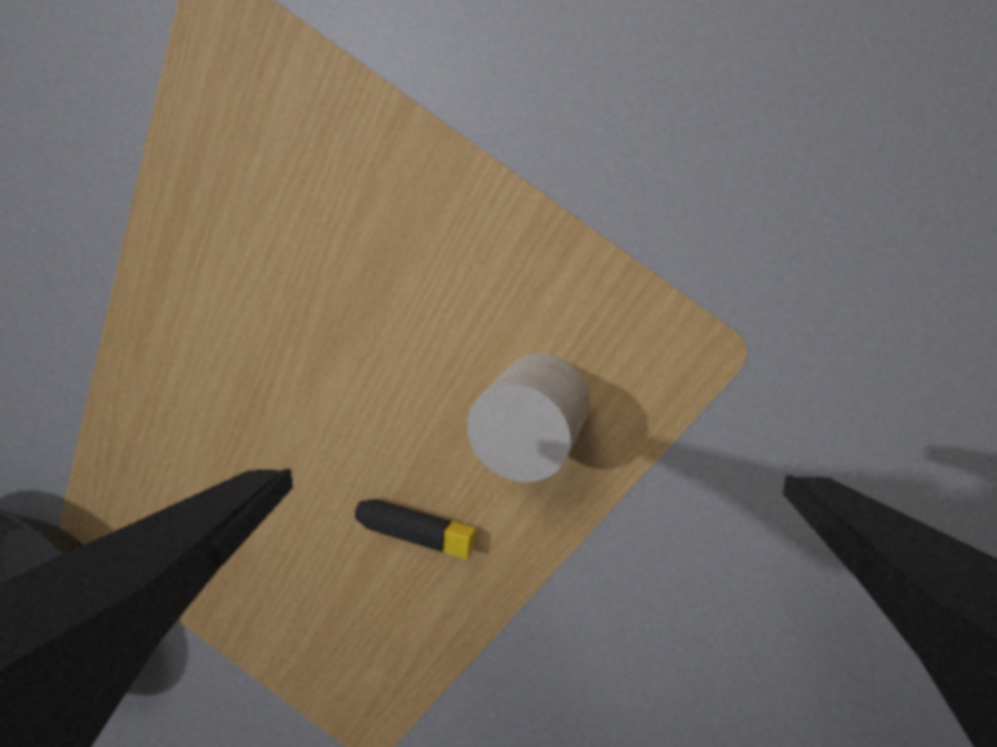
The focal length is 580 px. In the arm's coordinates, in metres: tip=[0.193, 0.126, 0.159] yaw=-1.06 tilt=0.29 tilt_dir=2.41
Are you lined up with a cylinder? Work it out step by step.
Cylinder: at (530, 418)
Going straight down, the gripper lands at: (602, 363)
Offset right in the image ≈ -0.017 m
Offset up in the image ≈ -0.009 m
Image right, in the arm's axes = (cos(yaw), sin(yaw)) = (cos(-1.06), sin(-1.06)) = (0.489, -0.872)
Image up, in the arm's axes = (-sin(yaw), cos(yaw)) = (0.872, 0.489)
Move = offset right × image right + offset up × image up = -0.017 × (0.489, -0.872) + (-0.009) × (0.872, 0.489) = (-0.016, 0.010) m
Goal = tip + move = (0.193, 0.126) + (-0.016, 0.010) = (0.177, 0.136) m
Length of the move = √((-0.016)² + 0.010²) = 0.019 m
Lined up (within 0.02 m)? 0.019 < 0.02, so yes
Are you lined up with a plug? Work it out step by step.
Plug: at (416, 528)
Going straight down, the gripper lands at: (602, 363)
Offset right in the image ≈ -0.069 m
Offset up in the image ≈ -0.074 m
Image right, in the arm's axes = (cos(yaw), sin(yaw)) = (cos(-1.06), sin(-1.06)) = (0.489, -0.872)
Image up, in the arm's axes = (-sin(yaw), cos(yaw)) = (0.872, 0.489)
Move = offset right × image right + offset up × image up = -0.069 × (0.489, -0.872) + (-0.074) × (0.872, 0.489) = (-0.098, 0.024) m
Goal = tip + move = (0.193, 0.126) + (-0.098, 0.024) = (0.095, 0.150) m
Length of the move = √((-0.098)² + 0.024²) = 0.101 m
Lined up (within 0.02 m)? 0.101 ≥ 0.02, so no
